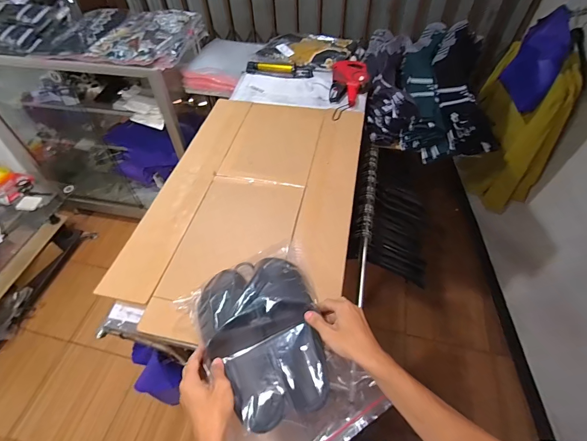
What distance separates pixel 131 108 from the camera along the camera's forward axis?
1.240 m

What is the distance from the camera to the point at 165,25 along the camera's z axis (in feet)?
3.974

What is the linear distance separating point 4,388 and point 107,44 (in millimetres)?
1543

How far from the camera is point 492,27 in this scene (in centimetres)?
172.5

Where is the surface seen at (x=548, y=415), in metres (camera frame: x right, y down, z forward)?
(0.987, 0.751, 1.287)

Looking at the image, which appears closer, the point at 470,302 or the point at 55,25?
the point at 55,25

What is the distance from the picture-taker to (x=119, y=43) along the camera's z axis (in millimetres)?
1128

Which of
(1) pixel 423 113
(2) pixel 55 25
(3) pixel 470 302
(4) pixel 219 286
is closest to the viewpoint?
(4) pixel 219 286

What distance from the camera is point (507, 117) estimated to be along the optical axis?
4.395 ft

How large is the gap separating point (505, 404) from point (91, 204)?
7.703 feet

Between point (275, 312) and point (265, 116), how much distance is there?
2.180 ft

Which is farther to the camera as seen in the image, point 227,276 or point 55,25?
point 55,25

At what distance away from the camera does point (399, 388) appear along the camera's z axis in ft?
1.512

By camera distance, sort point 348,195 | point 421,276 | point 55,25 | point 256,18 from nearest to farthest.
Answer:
point 348,195
point 421,276
point 55,25
point 256,18

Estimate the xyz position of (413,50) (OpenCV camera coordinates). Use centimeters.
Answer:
(44.5, -63.5, 117.0)

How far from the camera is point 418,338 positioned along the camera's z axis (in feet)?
4.934

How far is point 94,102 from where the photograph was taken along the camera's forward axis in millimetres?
1441

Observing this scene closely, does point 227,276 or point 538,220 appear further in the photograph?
point 538,220

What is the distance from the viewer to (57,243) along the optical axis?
1718 mm

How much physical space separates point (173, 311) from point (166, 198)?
12.18 inches

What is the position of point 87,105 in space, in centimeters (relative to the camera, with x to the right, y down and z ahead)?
(-94.6, -53.0, 143.6)

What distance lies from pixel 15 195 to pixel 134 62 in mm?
1131

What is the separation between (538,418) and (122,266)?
1.615 m
